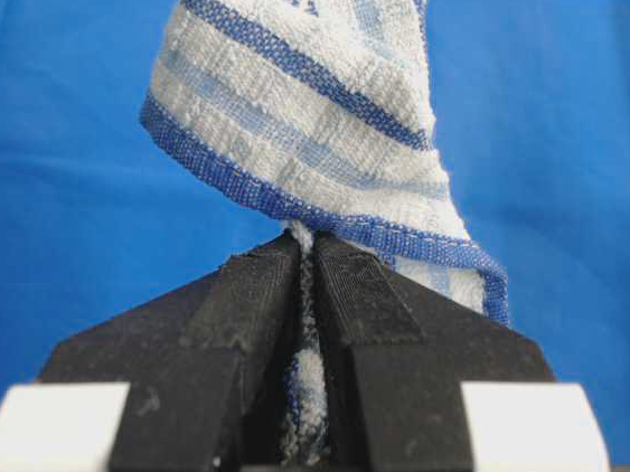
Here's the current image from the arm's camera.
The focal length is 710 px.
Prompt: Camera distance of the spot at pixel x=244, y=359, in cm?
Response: 9.2 cm.

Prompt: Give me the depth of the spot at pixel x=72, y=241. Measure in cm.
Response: 44.0 cm.

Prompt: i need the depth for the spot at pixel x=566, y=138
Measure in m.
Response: 0.525 m.

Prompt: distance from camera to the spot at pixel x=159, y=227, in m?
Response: 0.450 m.

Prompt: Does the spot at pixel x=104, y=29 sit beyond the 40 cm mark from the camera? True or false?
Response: True.

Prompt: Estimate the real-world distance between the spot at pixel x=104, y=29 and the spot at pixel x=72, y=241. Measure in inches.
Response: 6.1 in.

